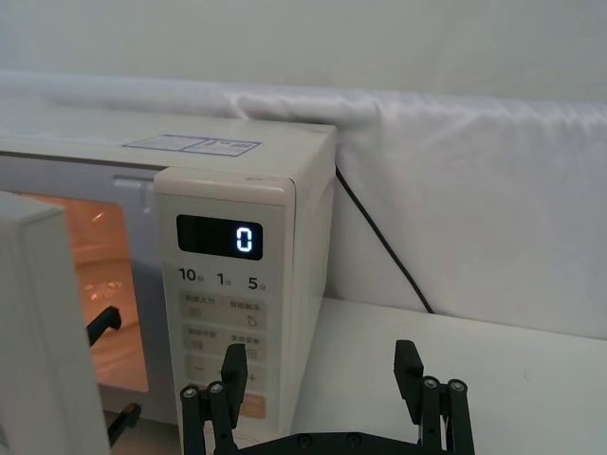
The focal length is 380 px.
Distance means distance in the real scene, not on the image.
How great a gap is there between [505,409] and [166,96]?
55.3 cm

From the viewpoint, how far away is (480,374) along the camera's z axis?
0.434m

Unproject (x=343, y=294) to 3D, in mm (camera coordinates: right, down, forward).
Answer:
(62, 97, 565)

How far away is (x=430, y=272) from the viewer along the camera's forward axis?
52.0 cm

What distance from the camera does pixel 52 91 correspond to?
526 millimetres

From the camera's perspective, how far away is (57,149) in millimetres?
245

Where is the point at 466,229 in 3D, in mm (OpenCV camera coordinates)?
(213, 0, 485)

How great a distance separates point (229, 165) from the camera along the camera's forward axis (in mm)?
234

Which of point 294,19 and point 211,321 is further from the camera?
point 294,19

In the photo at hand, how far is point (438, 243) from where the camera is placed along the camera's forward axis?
500 mm

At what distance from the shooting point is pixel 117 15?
0.569 meters

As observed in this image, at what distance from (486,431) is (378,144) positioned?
0.333 metres

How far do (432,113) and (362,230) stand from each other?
0.572 ft

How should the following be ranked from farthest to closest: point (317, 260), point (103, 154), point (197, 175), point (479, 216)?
point (479, 216)
point (317, 260)
point (103, 154)
point (197, 175)

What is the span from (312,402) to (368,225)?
0.239m

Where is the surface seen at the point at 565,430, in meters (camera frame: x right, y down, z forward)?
(0.263, 0.201, 0.370)

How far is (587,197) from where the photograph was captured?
43.9cm

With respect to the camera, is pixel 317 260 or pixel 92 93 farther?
pixel 92 93

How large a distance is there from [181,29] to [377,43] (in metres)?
0.294

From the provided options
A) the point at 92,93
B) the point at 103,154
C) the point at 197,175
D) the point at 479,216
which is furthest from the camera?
the point at 92,93

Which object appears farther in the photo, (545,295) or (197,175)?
(545,295)

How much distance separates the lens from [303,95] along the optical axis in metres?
0.468

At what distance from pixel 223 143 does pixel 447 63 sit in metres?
0.372
